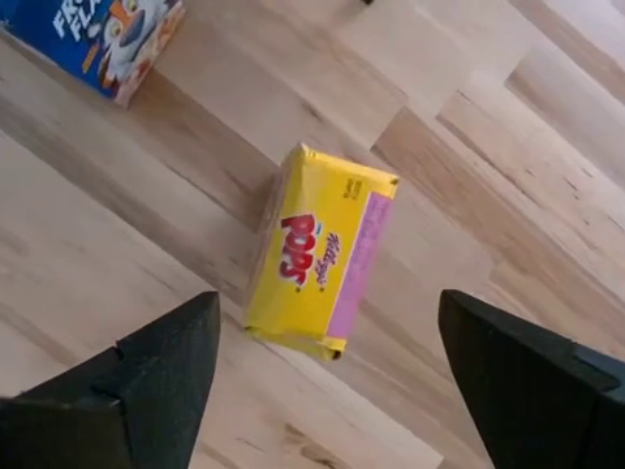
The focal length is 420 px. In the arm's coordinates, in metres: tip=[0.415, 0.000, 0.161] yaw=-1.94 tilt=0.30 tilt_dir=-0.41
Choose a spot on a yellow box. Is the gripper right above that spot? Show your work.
Yellow box: pixel (318, 250)
Spot straight below the gripper: (322, 281)
Error right in the image: about -0.002 m
Error up in the image: about 0.011 m
Image right, in the arm's axes = (cos(yaw), sin(yaw)) = (cos(-1.94), sin(-1.94)) = (-0.361, -0.933)
Image up, in the arm's axes = (-sin(yaw), cos(yaw)) = (0.933, -0.361)
Move = error right * image right + error up * image up = -0.002 * (-0.361, -0.933) + 0.011 * (0.933, -0.361) = (0.011, -0.002) m
Goal = tip + move = (0.415, 0.000) + (0.011, -0.002) = (0.426, -0.002) m
Distance to move = sqrt(0.011^2 + (-0.002)^2) = 0.011 m
Lined up (within 0.02 m)? 0.011 < 0.02, so yes
